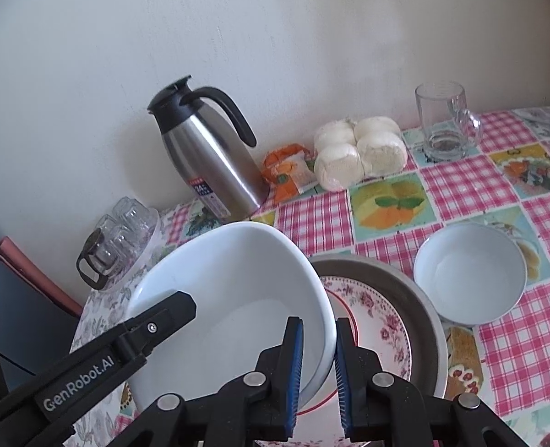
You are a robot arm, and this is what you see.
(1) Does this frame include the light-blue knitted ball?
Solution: No
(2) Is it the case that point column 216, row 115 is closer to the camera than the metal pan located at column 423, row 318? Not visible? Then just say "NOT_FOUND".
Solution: No
